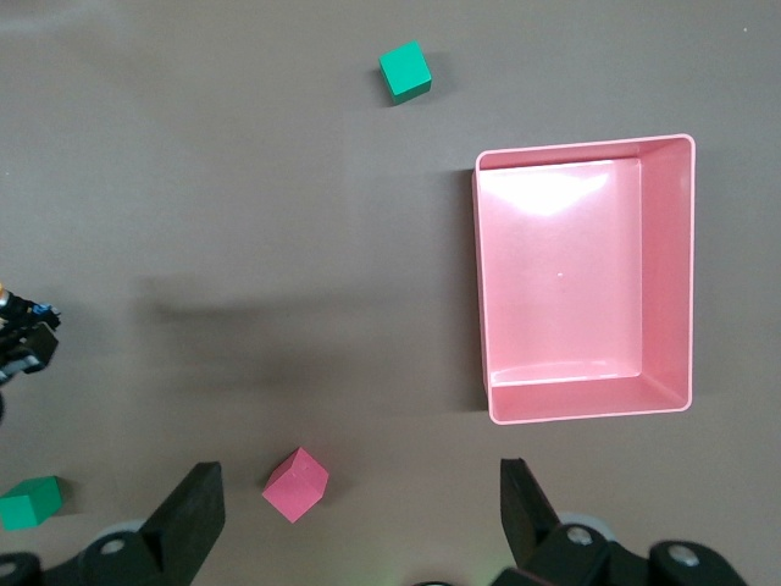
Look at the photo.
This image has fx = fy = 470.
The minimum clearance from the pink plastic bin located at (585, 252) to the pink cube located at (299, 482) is 0.246 m.
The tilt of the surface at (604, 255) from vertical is 90 deg.
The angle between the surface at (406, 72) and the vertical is 89 deg.
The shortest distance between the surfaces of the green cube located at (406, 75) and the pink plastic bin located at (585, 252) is 0.104 m.
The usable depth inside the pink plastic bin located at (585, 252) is 0.090 m.
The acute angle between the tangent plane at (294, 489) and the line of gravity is 89 deg.
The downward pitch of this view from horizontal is 81 deg.
